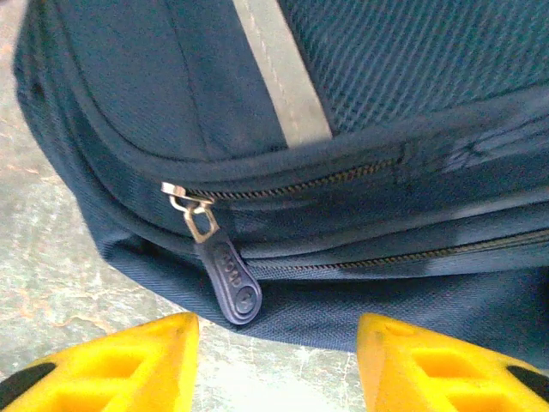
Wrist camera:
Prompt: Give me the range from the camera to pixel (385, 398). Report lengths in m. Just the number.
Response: 0.071

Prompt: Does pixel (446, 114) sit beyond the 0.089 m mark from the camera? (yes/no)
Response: No

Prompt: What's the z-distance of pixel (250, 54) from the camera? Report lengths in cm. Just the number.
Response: 7.7

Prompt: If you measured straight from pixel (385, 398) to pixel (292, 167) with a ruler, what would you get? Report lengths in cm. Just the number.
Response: 5.4

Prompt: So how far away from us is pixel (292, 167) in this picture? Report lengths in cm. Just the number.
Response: 7.4

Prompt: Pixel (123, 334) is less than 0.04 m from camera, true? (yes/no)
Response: No

